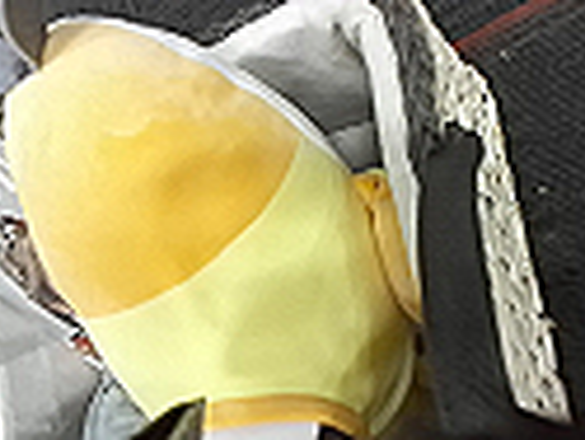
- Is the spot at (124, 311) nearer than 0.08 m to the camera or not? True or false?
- false
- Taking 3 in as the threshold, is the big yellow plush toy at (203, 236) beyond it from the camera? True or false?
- true
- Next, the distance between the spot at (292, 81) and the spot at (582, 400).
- ~262 mm
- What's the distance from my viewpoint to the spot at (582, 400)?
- ~260 mm
